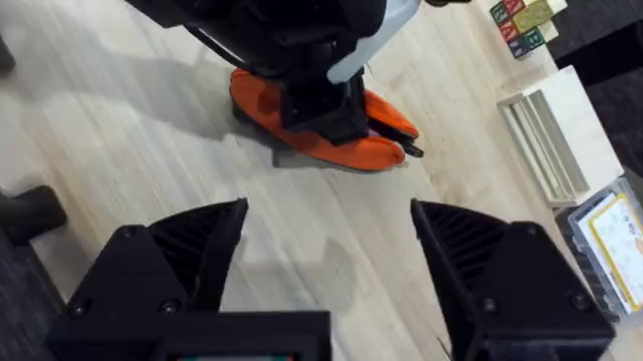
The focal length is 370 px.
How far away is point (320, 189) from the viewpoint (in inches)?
18.76

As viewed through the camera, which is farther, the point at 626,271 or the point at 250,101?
the point at 626,271

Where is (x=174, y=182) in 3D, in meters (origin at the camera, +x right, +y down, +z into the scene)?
(-0.177, 0.008, 0.428)

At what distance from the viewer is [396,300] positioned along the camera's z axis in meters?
0.488

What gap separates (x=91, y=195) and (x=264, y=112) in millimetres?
210

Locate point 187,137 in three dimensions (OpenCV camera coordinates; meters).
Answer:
(-0.165, -0.045, 0.438)

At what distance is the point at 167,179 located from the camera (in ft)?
1.399

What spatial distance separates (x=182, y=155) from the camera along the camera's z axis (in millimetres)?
434

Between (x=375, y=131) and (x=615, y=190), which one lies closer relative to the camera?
(x=375, y=131)

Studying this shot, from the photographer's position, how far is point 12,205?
1.144 ft

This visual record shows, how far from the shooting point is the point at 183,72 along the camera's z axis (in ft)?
1.461

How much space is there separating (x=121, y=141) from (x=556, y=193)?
60.6 centimetres

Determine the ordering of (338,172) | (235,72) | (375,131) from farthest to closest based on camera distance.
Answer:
(338,172) → (375,131) → (235,72)

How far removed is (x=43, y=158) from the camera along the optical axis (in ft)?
1.295

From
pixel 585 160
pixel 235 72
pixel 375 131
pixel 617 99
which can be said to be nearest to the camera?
pixel 235 72

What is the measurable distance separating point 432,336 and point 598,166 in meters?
0.350

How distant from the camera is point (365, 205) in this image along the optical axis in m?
0.491

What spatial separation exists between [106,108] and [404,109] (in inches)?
14.81

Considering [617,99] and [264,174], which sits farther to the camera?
[617,99]

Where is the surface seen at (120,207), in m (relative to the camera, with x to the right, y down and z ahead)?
(-0.230, 0.036, 0.410)

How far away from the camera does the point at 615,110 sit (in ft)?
6.128

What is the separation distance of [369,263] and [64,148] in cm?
38.1

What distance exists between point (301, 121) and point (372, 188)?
0.207 meters
